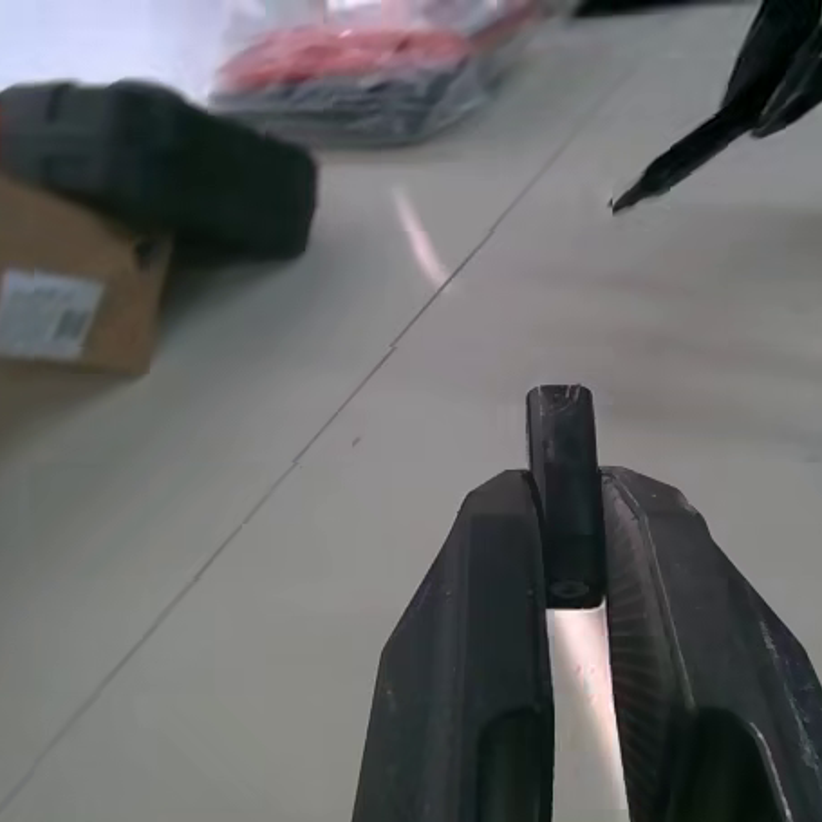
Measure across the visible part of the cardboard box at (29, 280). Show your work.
True span ≈ 8.0 cm
Endpoints: (14, 358), (46, 193)
Span in pixels = √((46 − 14)² + (358 − 193)²) = 168 px
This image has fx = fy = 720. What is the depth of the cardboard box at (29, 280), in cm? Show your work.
Distance from the camera = focal length × true span ÷ span in pixels = 720 × 8.0 ÷ 168 = 34.3 cm
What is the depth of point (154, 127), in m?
0.361
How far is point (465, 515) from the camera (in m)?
0.084
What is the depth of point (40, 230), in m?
0.330
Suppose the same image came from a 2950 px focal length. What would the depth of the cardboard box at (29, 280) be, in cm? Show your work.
Distance from the camera = focal length × true span ÷ span in pixels = 2950 × 8.0 ÷ 168 = 140.5 cm
